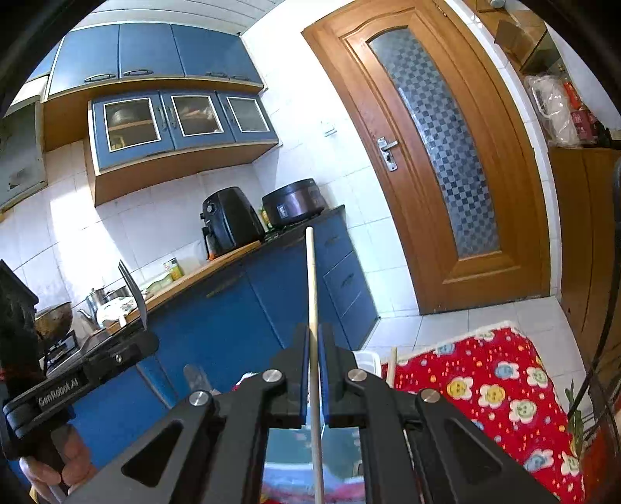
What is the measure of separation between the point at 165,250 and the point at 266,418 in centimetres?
120.9

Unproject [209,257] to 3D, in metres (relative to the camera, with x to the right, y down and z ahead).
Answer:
(-0.445, -0.053, 0.974)

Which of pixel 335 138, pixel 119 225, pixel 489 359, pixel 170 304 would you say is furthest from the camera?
pixel 335 138

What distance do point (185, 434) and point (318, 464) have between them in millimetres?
74

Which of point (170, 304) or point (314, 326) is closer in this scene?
point (314, 326)

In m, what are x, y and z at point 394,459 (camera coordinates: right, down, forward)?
(0.021, 0.048, 0.043)

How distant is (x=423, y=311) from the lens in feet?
4.383

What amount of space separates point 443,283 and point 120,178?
1680 mm

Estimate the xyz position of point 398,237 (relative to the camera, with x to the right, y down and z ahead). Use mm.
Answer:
(477, -173, 1232)

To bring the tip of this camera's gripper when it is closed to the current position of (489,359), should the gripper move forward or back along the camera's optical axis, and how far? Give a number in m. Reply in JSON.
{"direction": "forward", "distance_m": 0.129}

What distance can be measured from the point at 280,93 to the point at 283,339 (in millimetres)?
1429

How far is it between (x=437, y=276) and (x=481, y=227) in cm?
37.0

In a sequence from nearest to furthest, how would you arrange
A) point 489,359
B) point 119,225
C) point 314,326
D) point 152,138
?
point 314,326
point 489,359
point 152,138
point 119,225

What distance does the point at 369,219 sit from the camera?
1.308 metres

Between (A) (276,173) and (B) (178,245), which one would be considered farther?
(A) (276,173)

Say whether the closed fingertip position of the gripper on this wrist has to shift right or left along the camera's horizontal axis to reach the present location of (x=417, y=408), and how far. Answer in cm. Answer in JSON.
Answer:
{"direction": "right", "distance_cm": 3.4}

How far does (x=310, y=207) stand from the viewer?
1.191 metres

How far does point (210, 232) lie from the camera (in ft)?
3.254

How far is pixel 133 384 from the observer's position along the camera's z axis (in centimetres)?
44.1

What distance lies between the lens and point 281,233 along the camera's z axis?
0.984 m

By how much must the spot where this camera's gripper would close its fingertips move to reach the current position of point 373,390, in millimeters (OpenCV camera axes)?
(20, 5, -58)

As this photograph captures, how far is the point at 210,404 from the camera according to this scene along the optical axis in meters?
0.062

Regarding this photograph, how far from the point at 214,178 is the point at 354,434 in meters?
1.473

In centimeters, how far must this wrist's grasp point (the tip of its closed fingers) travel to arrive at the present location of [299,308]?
86.3

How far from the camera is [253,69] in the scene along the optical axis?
1.142 meters

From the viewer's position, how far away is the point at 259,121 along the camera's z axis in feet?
4.056

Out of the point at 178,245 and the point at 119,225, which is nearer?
the point at 119,225
